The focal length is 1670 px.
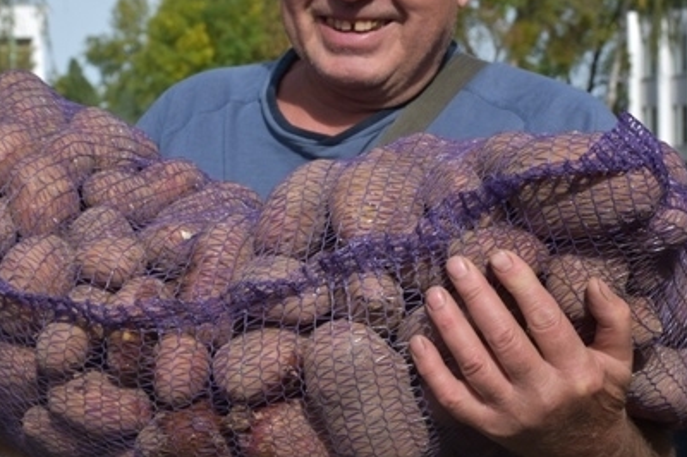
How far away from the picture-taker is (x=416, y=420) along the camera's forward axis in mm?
2033

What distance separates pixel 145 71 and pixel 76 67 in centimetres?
682

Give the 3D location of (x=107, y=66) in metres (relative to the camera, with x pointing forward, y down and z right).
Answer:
(57.04, -5.56, -8.10)

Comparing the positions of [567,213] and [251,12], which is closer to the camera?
[567,213]

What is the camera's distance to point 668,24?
4322 cm

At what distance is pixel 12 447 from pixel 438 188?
0.79 metres

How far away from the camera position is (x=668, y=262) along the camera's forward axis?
2.14 m

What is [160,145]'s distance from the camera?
2.77 metres

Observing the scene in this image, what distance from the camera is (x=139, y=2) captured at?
53.9m

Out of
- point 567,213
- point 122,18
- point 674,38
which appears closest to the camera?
point 567,213

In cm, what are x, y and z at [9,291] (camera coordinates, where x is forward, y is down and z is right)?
(215, 8, -43)

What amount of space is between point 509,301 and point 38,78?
38.1 inches

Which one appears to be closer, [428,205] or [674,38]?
[428,205]

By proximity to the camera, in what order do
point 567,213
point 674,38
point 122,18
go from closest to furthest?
point 567,213
point 674,38
point 122,18

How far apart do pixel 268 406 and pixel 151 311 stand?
0.19m

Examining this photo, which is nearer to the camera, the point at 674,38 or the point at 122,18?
the point at 674,38

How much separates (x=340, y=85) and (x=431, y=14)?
0.18 m

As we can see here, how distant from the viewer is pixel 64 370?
213cm

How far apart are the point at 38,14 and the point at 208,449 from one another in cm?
2390

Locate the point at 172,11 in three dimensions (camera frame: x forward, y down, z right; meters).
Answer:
(48.45, -6.33, -4.98)

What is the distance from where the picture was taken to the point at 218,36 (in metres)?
47.7

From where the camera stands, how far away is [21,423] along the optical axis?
88.3 inches

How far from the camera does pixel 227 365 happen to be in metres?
2.05
